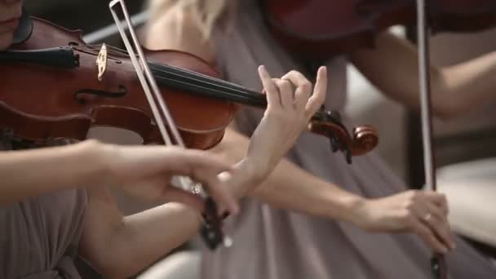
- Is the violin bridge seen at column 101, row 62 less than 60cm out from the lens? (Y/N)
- N.
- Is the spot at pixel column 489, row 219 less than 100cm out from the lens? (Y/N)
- N.
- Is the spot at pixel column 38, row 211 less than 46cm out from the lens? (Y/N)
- N.
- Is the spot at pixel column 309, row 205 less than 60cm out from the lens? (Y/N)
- N.
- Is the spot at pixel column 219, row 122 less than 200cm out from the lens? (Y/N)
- Y.
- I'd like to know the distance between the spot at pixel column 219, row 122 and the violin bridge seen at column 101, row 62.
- Looks like 14.4cm.
